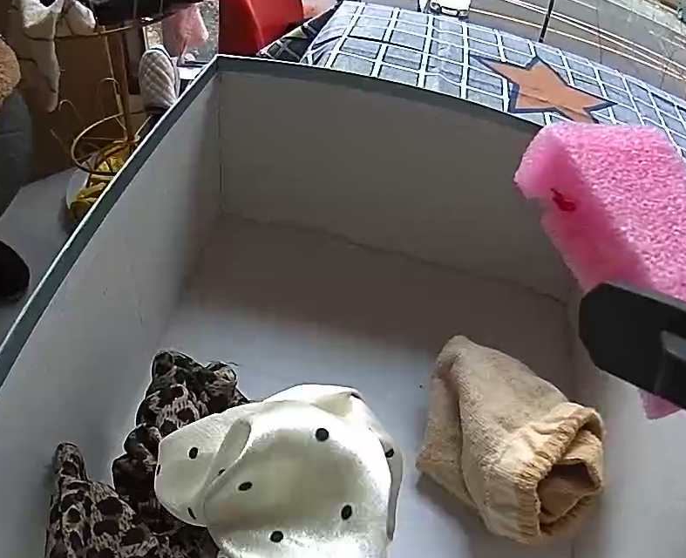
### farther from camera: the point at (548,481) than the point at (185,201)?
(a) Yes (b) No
(b)

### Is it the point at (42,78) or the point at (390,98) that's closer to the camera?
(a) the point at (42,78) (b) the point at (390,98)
(b)

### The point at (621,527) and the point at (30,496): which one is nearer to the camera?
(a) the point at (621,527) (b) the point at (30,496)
(b)

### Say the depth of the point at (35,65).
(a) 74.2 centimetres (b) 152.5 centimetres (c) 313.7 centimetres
(a)

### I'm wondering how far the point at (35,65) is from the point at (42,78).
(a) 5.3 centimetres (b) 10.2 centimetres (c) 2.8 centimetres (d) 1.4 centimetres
(c)

